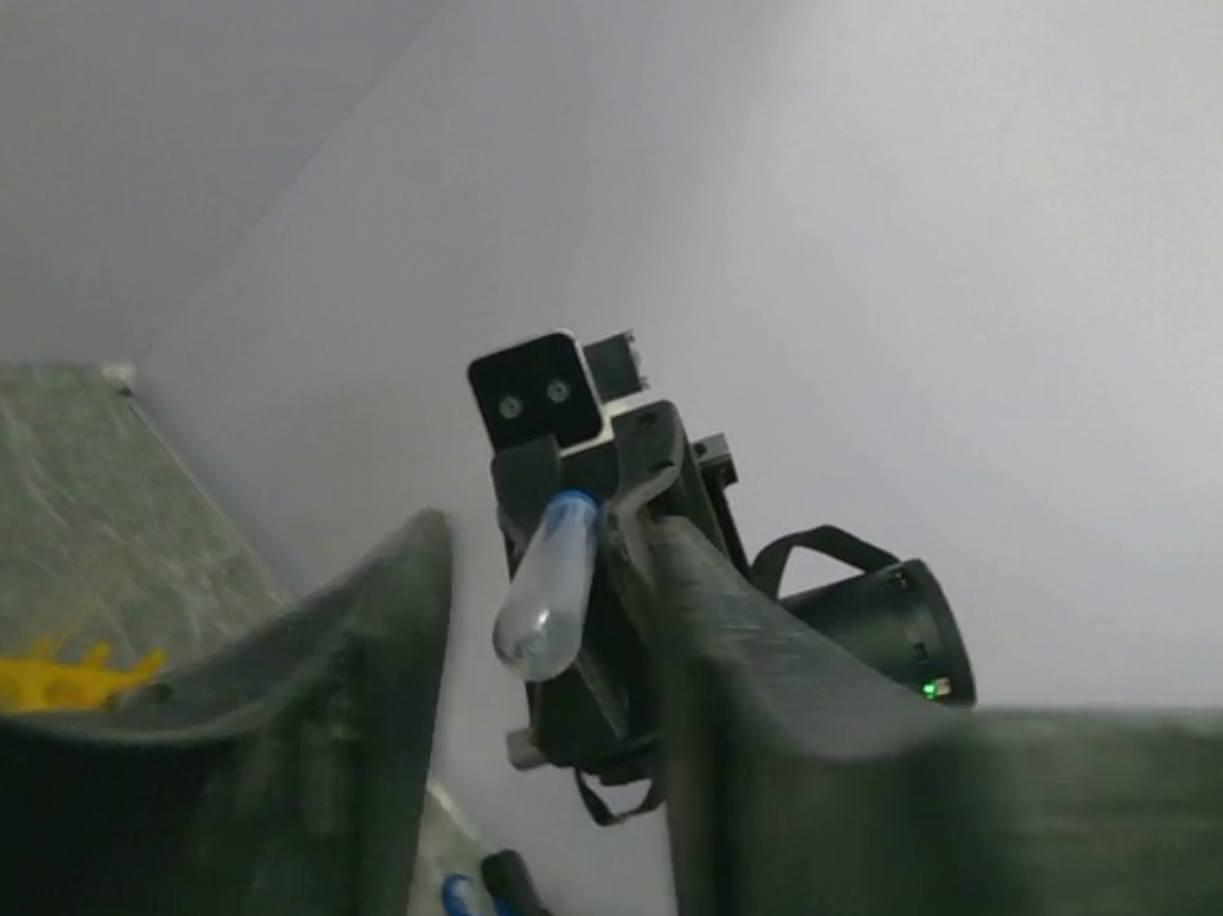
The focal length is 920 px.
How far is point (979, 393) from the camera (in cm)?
68.9
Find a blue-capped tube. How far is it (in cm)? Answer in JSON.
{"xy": [546, 599], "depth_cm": 16.1}
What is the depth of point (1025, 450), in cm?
68.4
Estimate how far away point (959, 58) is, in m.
0.68
